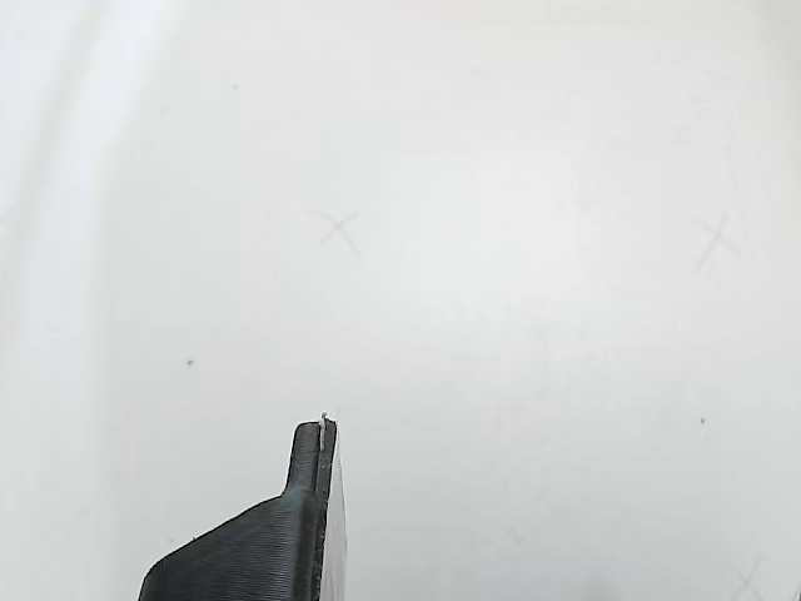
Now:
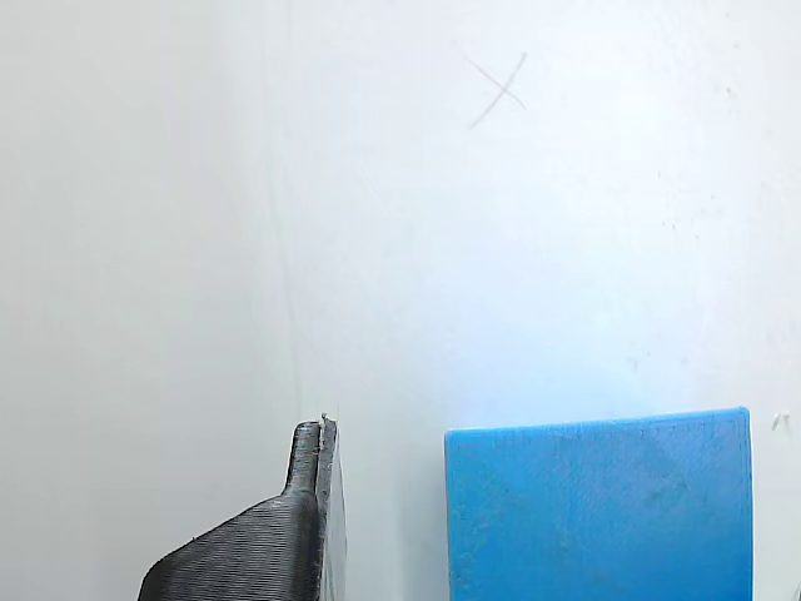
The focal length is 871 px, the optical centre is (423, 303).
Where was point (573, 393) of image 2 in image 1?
out of view
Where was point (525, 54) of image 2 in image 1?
out of view
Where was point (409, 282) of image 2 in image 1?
out of view
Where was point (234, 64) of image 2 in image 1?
out of view
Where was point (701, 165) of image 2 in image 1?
out of view
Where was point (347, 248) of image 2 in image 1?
out of view
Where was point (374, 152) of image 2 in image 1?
out of view
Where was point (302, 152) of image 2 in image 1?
out of view
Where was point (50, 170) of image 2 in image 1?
out of view
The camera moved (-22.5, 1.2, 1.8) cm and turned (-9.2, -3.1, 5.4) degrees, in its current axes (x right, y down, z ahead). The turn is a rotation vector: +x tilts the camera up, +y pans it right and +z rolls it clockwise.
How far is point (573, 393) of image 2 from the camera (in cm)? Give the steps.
Match in image 1: out of view, so can't triangulate
Depth ≈ 19.1 cm
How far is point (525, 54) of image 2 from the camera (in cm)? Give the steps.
Match in image 1: out of view, so can't triangulate
Depth ≈ 20.7 cm
